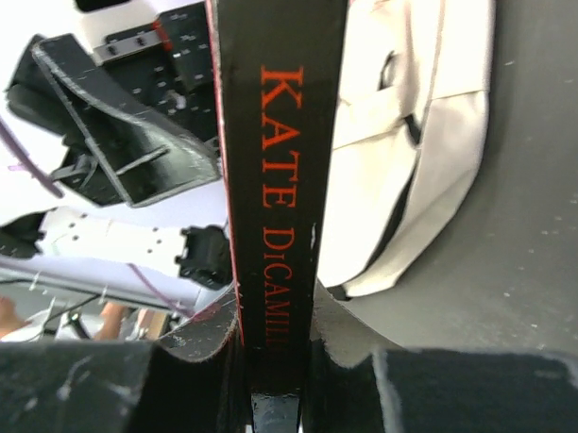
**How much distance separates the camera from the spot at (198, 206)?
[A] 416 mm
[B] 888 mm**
B

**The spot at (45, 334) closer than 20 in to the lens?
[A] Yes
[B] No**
B

